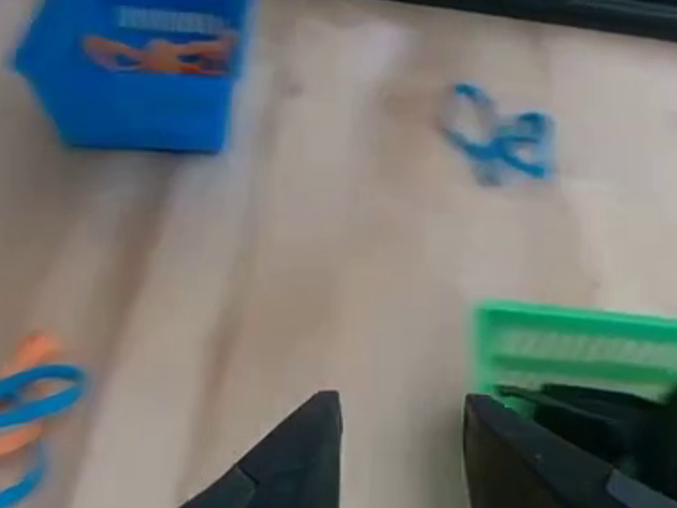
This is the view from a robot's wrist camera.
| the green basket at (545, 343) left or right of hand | Right. |
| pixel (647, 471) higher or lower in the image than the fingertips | Lower. |
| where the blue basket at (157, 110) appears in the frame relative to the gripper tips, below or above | Above. |
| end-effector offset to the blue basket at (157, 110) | Left 0.115 m; up 0.051 m; forward 0.234 m. |
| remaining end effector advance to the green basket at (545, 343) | 0.123 m. |
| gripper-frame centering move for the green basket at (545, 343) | Right 0.069 m; down 0.038 m. |
